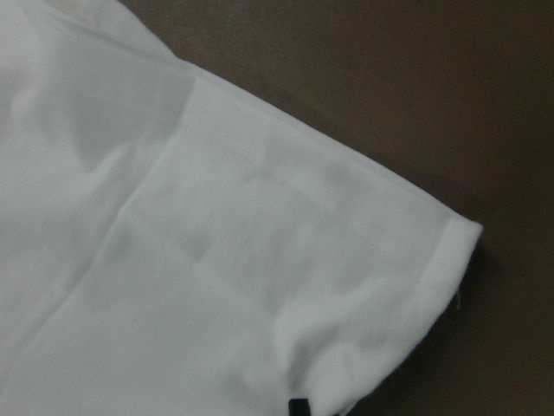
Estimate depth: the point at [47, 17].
173 millimeters
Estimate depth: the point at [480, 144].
147 millimeters
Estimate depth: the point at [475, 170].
147 millimeters
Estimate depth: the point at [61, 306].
169 millimeters
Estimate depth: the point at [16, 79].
176 millimeters
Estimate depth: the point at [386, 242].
150 millimeters
